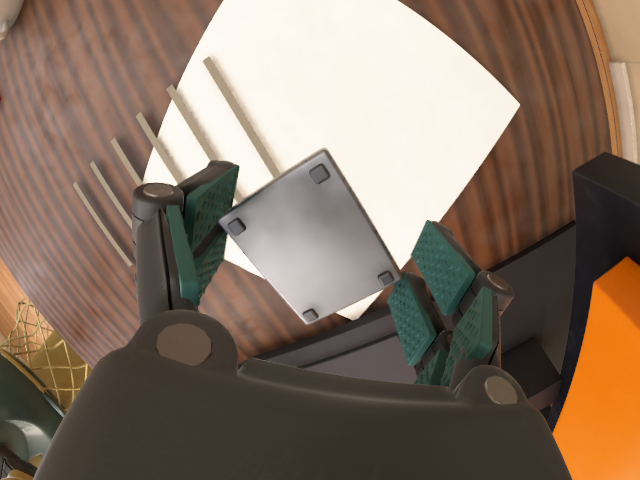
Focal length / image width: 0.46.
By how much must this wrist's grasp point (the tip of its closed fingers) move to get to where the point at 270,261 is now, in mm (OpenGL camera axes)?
(-24, -5, -5)

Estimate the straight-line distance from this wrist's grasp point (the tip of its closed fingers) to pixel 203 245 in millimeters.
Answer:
51

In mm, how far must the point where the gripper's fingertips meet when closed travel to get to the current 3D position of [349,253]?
13

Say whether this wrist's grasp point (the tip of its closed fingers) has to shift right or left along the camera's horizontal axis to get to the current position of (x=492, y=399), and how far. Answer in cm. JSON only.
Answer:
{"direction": "right", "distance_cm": 3.0}

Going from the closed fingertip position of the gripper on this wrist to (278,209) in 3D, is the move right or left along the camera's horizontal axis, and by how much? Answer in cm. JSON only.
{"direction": "left", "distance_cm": 1.8}

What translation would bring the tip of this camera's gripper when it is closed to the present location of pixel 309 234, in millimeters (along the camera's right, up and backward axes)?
(-5, 7, 1)

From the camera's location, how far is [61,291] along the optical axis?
0.356 metres

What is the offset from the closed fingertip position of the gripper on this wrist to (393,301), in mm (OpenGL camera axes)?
(37, -27, -17)

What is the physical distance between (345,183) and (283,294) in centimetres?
6.3

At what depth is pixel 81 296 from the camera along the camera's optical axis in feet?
1.175

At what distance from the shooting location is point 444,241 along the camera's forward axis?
4.44 inches

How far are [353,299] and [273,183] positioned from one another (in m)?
0.069

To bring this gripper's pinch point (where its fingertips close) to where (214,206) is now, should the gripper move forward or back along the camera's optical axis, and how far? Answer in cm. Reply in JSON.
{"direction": "back", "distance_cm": 3.0}

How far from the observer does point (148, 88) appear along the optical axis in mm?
232

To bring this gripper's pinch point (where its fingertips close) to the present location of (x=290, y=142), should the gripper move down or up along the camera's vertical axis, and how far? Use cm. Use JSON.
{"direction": "up", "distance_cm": 9.4}

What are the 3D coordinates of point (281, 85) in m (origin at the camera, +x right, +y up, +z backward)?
(-0.034, 0.138, -0.235)

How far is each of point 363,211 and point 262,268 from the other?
2.12 inches

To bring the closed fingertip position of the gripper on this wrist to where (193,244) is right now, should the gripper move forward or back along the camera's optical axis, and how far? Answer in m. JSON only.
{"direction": "back", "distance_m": 0.040}

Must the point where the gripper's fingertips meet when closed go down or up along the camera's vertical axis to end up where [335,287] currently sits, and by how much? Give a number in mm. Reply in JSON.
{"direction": "down", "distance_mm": 19}

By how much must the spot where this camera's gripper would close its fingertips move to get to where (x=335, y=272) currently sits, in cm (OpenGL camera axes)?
(0.7, -1.1, -0.8)
